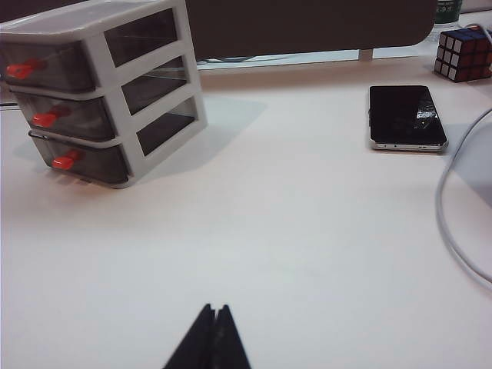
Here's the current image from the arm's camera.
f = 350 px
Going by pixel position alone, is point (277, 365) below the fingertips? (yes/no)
Yes
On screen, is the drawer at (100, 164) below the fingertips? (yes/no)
No
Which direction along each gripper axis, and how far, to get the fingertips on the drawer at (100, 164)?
Left: 0.149 m, down: 0.089 m, forward: 0.249 m
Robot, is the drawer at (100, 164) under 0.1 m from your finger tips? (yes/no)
No
